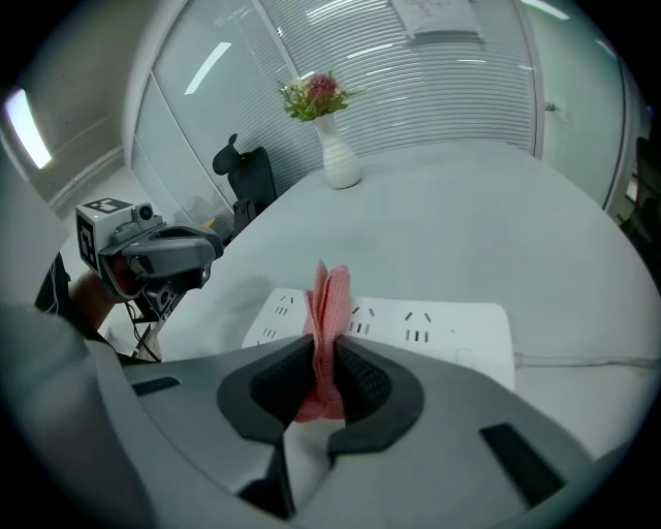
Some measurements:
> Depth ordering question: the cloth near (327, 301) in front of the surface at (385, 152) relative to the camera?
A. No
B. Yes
B. Yes
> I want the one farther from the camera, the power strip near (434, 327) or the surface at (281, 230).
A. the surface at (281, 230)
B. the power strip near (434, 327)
A. the surface at (281, 230)
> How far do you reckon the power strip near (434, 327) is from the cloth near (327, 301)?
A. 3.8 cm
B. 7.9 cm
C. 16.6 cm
B. 7.9 cm
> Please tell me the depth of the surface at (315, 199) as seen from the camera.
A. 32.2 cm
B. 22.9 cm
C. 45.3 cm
C. 45.3 cm
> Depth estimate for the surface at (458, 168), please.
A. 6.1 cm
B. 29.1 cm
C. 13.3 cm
B. 29.1 cm
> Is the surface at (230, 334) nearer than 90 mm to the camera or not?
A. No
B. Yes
A. No
